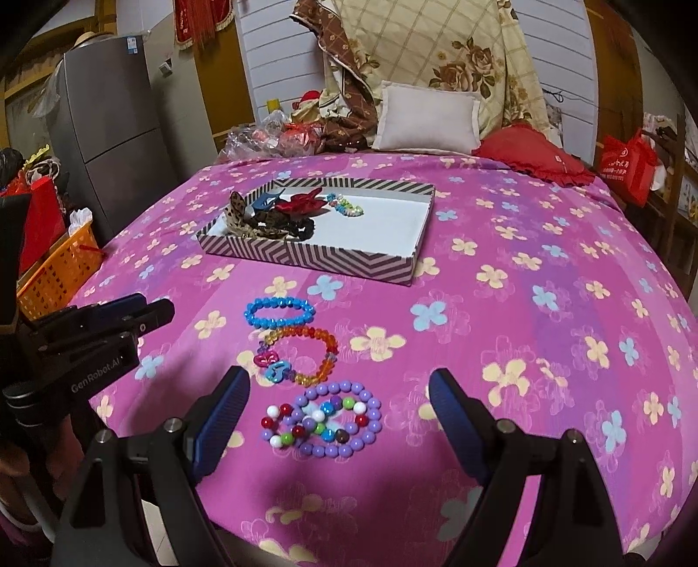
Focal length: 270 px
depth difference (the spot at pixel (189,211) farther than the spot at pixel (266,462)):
42.5 cm.
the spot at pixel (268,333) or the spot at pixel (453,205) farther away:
The spot at pixel (453,205).
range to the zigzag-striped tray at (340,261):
28.4 cm.
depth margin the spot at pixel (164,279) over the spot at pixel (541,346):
17.0 cm.
